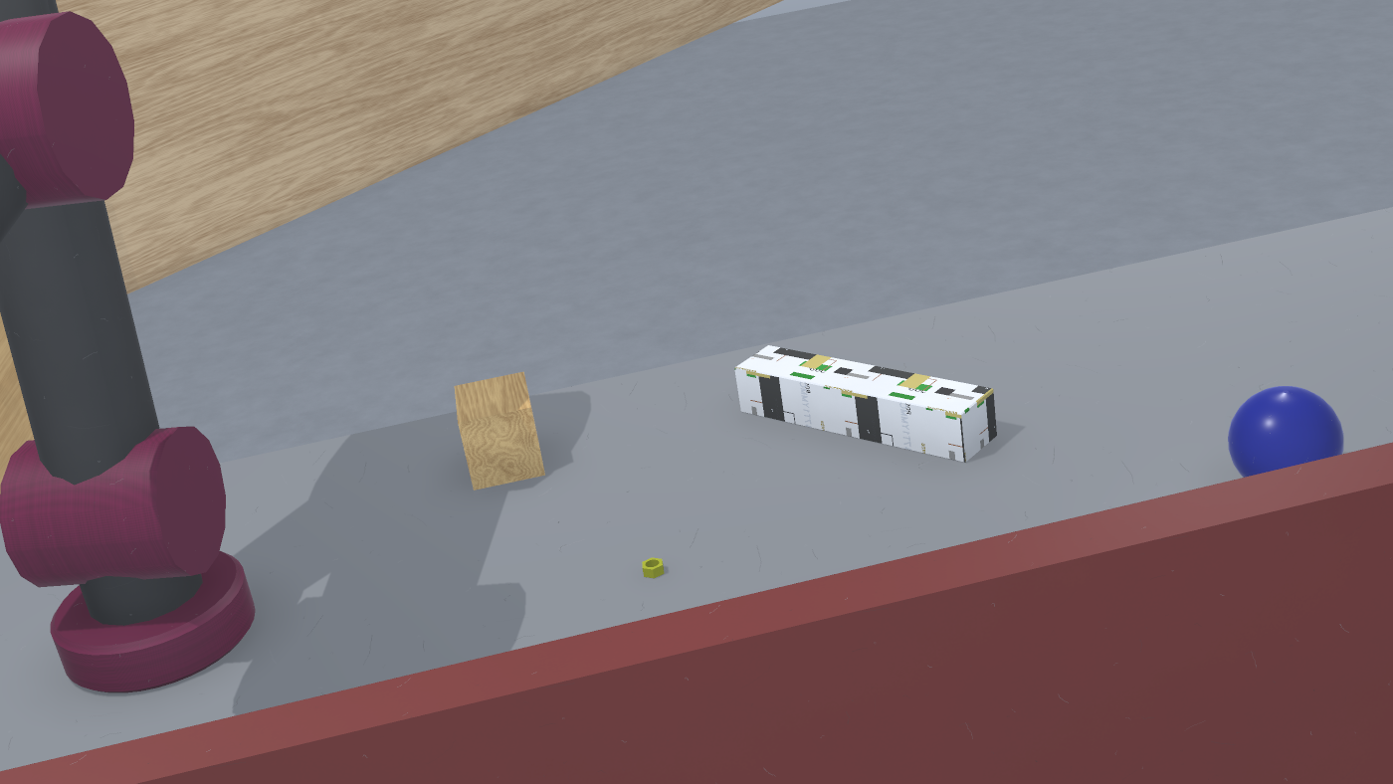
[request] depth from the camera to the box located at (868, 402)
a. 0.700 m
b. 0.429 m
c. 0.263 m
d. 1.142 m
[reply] d.
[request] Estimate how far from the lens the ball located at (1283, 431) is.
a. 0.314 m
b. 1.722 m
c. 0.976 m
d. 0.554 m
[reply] c.
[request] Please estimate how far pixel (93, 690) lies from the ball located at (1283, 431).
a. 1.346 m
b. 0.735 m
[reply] b.
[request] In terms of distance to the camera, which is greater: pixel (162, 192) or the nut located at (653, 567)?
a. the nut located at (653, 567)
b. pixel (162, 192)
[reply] b.
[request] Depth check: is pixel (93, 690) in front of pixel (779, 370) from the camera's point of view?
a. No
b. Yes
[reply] b.
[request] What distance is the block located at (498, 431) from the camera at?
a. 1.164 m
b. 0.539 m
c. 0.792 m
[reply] a.
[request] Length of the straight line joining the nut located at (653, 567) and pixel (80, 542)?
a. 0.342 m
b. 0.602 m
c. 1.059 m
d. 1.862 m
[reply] a.
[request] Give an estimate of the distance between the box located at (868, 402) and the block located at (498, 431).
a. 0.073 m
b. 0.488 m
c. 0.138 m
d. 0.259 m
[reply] d.
